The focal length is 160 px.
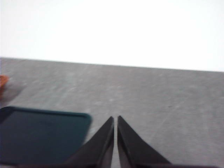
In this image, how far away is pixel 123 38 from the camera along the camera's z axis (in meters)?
0.68

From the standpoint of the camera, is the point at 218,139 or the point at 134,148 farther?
the point at 218,139

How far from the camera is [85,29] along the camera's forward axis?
26.84 inches

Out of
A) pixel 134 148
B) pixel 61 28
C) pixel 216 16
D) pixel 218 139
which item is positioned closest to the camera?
pixel 134 148

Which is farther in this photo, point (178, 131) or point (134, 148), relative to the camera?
point (178, 131)

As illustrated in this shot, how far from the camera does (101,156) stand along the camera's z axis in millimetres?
72

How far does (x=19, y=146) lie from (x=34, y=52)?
529mm

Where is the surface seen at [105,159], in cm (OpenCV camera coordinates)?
(-0.5, 4.0, 8.2)

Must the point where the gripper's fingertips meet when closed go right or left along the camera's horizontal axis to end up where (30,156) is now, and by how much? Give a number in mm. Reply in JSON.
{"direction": "left", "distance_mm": 176}

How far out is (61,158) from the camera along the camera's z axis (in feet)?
1.08

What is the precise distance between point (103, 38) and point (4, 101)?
0.43 m

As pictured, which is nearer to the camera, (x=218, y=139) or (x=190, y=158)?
(x=190, y=158)

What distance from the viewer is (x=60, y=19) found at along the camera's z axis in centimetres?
67.3

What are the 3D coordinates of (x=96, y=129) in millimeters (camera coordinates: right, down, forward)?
(-46, 117, 404)

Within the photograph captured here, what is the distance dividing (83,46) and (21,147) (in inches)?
19.17

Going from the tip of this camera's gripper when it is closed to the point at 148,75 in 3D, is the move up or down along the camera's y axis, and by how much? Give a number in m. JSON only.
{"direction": "up", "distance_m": 0.064}

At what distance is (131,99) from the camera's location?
1.705 ft

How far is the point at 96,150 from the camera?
0.08m

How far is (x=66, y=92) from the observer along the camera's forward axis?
54.5 cm

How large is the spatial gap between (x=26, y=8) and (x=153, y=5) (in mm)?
524

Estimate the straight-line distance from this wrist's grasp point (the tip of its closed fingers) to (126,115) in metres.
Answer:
0.34

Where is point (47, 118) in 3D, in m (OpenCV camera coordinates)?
(-0.181, 0.095, 0.428)

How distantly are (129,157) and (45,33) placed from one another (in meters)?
0.76

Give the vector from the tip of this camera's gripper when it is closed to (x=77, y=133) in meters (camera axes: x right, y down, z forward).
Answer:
(-0.091, 0.093, 0.262)

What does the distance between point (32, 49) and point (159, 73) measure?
60.1 cm

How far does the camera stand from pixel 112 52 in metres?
0.72

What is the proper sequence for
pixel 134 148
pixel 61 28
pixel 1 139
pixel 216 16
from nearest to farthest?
pixel 134 148 < pixel 1 139 < pixel 216 16 < pixel 61 28
